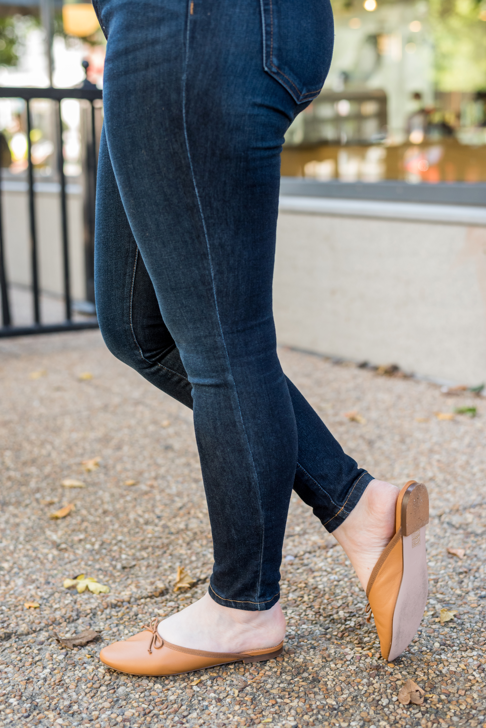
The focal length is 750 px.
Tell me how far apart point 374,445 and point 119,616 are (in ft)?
4.48

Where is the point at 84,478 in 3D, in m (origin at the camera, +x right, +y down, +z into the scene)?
(-0.54, 0.39, 2.55)

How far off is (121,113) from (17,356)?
11.1 ft

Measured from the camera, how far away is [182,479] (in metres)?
2.52

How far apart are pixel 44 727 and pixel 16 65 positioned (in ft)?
25.3

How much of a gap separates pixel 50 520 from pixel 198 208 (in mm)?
1386

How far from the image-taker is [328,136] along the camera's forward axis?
4.70 metres

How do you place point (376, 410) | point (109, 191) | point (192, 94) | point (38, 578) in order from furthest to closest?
point (376, 410) > point (38, 578) > point (109, 191) > point (192, 94)

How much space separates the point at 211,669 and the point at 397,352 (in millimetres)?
2535

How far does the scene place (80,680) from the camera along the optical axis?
57.5 inches

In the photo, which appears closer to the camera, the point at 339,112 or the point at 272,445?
the point at 272,445

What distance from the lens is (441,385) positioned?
140 inches

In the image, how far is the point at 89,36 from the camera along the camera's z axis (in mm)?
6758

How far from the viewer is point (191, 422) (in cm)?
311

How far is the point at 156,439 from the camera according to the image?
2916mm

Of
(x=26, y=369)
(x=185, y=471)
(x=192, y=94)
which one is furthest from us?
(x=26, y=369)

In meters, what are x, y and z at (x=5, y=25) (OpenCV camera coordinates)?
(-2.49, -3.55, 7.89)

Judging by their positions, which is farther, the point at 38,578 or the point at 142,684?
the point at 38,578

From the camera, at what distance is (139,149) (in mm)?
1141

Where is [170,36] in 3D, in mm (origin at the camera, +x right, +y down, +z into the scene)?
(-105, -470, 1077)

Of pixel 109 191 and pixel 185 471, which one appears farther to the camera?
pixel 185 471

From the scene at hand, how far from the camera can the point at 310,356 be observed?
418cm

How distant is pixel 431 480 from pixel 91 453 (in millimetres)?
1218
